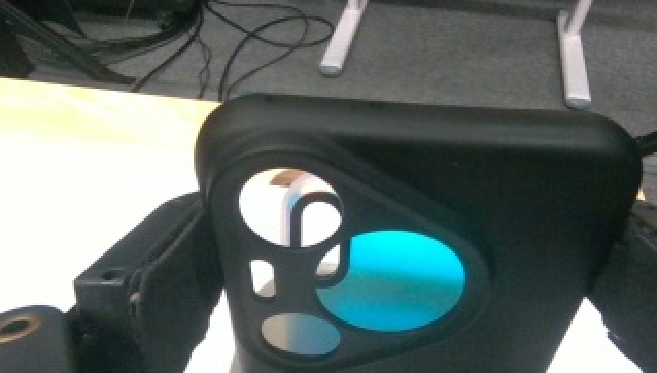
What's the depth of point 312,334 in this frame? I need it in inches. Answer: Around 3.7 in.
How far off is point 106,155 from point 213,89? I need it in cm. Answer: Somewhere around 110.2 cm.
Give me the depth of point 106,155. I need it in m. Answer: I'd estimate 0.339 m.
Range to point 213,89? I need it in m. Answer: 1.390 m from the camera.
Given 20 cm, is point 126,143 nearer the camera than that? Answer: no
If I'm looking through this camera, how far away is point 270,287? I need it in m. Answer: Somewhere near 0.089 m.
